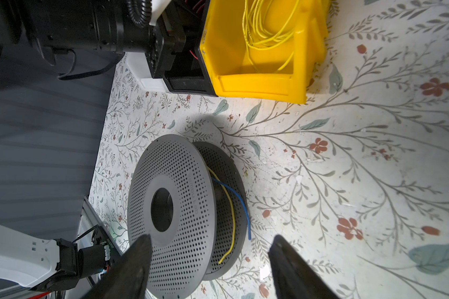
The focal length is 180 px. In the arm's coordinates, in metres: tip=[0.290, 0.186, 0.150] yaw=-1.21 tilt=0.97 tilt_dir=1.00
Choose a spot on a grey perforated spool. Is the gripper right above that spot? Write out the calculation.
Grey perforated spool: at (217, 160)
Going straight down, the gripper lands at: (292, 217)
Gap right in the picture ≈ -0.102 m
Gap up in the picture ≈ 0.070 m
Picture right, in the arm's axes = (cos(yaw), sin(yaw)) = (cos(-1.21), sin(-1.21)) = (0.353, -0.936)
Picture up, in the arm's axes = (-sin(yaw), cos(yaw)) = (0.936, 0.353)
Move = gap right × picture right + gap up × picture up = -0.102 × (0.353, -0.936) + 0.070 × (0.936, 0.353) = (0.030, 0.120) m
New position = tip + move = (0.290, 0.186) + (0.030, 0.120) = (0.320, 0.306) m
Distance to move = √(0.030² + 0.120²) = 0.124 m
Lined up (within 0.02 m)? 0.124 ≥ 0.02, so no
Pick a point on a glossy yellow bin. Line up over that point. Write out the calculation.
Glossy yellow bin: at (237, 81)
Going straight down, the gripper lands at: (292, 217)
Gap right in the picture ≈ -0.033 m
Gap up in the picture ≈ 0.149 m
Picture right, in the arm's axes = (cos(yaw), sin(yaw)) = (cos(-1.21), sin(-1.21)) = (0.353, -0.936)
Picture up, in the arm's axes = (-sin(yaw), cos(yaw)) = (0.936, 0.353)
Move = gap right × picture right + gap up × picture up = -0.033 × (0.353, -0.936) + 0.149 × (0.936, 0.353) = (0.128, 0.083) m
New position = tip + move = (0.290, 0.186) + (0.128, 0.083) = (0.418, 0.269) m
Distance to move = √(0.128² + 0.083²) = 0.153 m
Lined up to begin with (within 0.02 m)? 0.153 ≥ 0.02, so no
